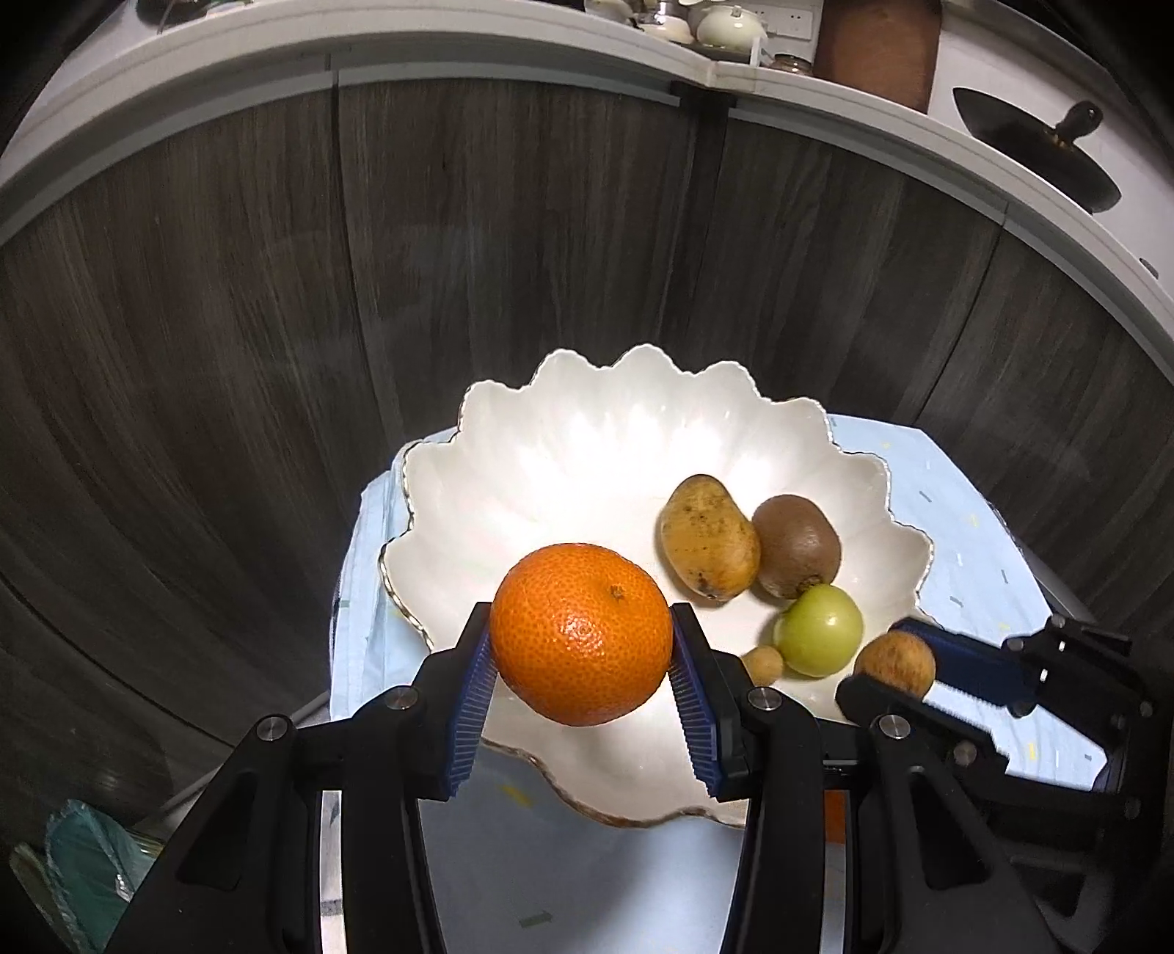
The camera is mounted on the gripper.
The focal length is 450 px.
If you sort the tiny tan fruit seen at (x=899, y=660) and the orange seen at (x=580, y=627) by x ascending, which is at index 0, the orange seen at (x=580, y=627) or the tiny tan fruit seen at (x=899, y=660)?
The orange.
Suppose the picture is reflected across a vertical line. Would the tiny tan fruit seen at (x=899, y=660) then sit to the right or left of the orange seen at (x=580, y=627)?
Left.
